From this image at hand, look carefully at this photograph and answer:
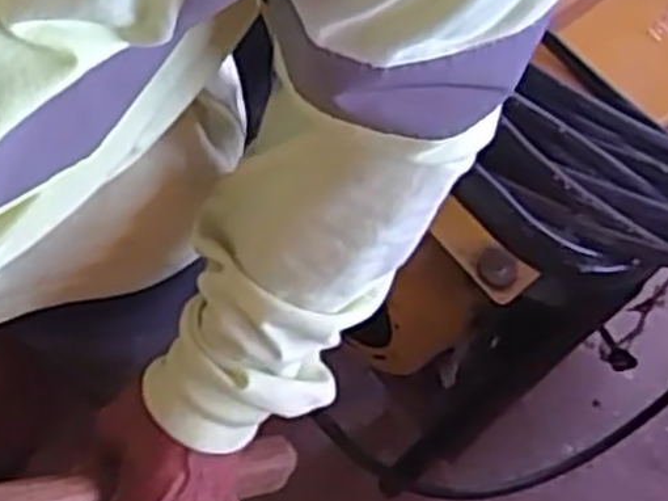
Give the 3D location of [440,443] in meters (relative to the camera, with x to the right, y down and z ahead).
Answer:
(0.101, 0.184, 0.938)

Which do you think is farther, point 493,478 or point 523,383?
point 493,478

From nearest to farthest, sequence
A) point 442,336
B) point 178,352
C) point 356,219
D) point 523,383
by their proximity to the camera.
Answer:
1. point 356,219
2. point 178,352
3. point 523,383
4. point 442,336

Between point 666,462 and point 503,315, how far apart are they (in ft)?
1.778

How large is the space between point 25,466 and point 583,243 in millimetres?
818

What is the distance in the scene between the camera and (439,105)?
36.3cm

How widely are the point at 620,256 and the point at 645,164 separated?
7.1 cm

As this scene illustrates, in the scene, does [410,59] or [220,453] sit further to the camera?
[220,453]

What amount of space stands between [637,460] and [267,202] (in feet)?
3.183

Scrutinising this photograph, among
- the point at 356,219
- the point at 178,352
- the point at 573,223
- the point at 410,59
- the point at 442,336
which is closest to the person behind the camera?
the point at 410,59

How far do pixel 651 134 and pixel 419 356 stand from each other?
36.4 centimetres

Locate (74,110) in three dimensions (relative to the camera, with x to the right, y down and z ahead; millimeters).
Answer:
(-90, -48, 325)

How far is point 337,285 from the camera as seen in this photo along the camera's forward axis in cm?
44.9

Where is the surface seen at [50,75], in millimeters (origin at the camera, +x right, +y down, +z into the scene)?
(-85, -52, 282)

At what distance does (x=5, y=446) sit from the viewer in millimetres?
1190

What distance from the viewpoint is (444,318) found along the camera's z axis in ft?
3.127

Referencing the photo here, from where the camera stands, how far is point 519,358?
83.8 cm

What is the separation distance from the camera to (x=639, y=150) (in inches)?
26.35

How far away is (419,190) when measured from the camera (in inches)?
16.04

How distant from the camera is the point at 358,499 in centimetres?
119.1

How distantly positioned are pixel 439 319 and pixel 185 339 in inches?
19.32

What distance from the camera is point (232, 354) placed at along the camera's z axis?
480mm
